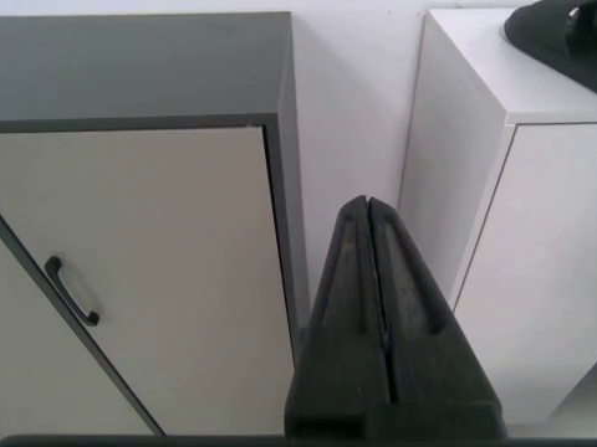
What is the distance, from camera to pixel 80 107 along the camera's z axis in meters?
0.35

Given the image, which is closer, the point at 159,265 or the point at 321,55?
the point at 159,265

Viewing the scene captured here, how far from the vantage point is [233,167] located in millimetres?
361

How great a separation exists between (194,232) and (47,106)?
16.0 cm

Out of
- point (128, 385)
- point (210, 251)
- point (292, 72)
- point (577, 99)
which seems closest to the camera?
point (577, 99)

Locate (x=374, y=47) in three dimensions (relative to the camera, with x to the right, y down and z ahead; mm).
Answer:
(115, -265, 609)

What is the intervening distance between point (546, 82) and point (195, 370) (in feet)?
1.92

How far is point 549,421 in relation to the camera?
83.9 cm

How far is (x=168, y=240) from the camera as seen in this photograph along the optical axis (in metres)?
0.42

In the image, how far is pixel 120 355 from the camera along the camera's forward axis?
23.66 inches

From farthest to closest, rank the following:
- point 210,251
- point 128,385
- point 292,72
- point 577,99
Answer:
1. point 128,385
2. point 292,72
3. point 210,251
4. point 577,99

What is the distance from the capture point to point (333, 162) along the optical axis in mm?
762

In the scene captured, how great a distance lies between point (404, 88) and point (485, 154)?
12.71 inches

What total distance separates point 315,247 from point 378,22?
485 millimetres

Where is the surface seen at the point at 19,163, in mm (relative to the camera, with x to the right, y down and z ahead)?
(-241, -52, 373)

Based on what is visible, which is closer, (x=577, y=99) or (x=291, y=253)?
(x=577, y=99)

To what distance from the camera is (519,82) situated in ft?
1.20

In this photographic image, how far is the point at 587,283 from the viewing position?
1.528 feet

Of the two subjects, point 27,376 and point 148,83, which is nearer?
point 148,83

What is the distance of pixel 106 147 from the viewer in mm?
354

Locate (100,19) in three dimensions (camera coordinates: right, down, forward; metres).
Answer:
(-0.246, -0.255, 0.530)

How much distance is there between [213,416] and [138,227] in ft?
1.61

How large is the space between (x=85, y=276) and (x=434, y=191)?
446 millimetres
